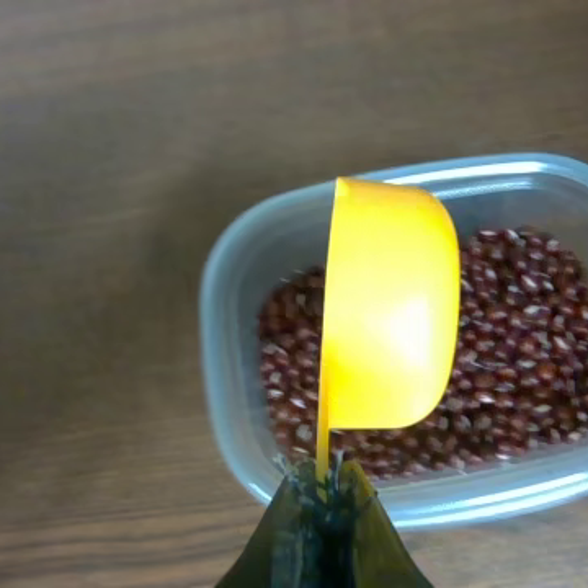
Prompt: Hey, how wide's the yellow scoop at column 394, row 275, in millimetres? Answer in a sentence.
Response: The estimated width of the yellow scoop at column 394, row 275 is 29 millimetres.

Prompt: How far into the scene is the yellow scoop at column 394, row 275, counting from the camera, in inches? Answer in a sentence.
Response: The estimated depth of the yellow scoop at column 394, row 275 from the camera is 4.3 inches.

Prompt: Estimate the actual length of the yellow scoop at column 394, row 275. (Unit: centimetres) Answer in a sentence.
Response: The overall length of the yellow scoop at column 394, row 275 works out to 5.4 centimetres.

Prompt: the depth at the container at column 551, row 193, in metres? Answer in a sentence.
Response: The container at column 551, row 193 appears at a camera distance of 0.200 metres.

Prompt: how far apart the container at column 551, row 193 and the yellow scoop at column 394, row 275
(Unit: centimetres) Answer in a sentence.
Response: The estimated distance from the yellow scoop at column 394, row 275 to the container at column 551, row 193 is 12.0 centimetres.

